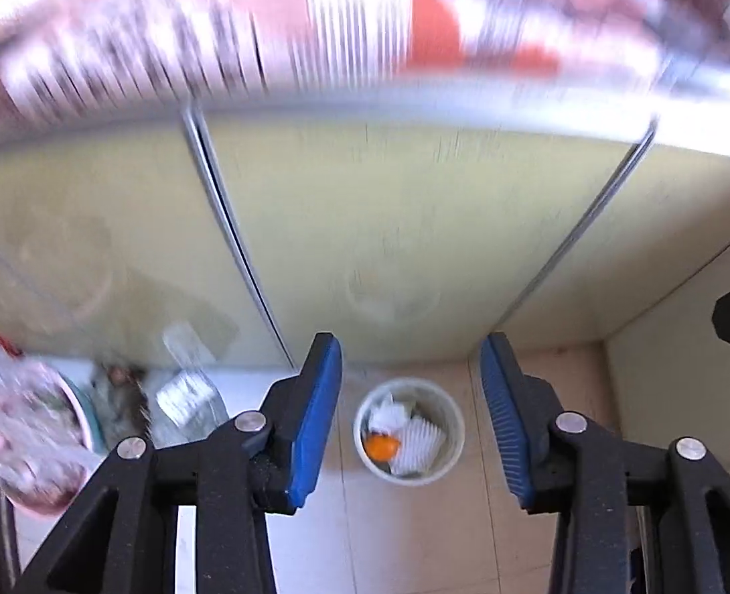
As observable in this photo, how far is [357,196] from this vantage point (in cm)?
33.9

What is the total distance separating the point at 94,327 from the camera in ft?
1.957

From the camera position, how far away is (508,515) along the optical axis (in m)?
0.743

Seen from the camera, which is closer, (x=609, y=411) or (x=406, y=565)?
(x=406, y=565)

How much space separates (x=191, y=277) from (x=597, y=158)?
0.441 m

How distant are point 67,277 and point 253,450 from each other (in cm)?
51.5

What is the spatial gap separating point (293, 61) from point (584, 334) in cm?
82.5

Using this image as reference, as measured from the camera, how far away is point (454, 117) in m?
0.258

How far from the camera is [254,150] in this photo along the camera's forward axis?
10.99 inches

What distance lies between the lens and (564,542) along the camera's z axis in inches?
2.25

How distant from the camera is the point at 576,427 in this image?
0.248 feet

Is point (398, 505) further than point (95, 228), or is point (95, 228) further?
point (398, 505)

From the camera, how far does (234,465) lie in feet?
0.241

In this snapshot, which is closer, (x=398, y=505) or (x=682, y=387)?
(x=682, y=387)

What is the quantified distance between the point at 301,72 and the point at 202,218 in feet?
0.625

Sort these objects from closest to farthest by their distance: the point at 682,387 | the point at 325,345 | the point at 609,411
the point at 325,345
the point at 682,387
the point at 609,411

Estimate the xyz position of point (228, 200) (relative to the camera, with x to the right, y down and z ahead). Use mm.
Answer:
(-117, -78, 331)

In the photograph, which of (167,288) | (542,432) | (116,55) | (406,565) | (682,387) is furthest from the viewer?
(406,565)

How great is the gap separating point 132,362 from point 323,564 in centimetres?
55.1

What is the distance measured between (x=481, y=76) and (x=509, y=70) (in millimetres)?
26

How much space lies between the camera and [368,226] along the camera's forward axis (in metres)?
0.381

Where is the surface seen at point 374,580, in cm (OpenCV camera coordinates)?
(0.1, 57.2, 68.8)

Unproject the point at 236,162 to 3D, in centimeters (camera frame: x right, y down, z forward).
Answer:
(-9.9, -9.8, 29.0)
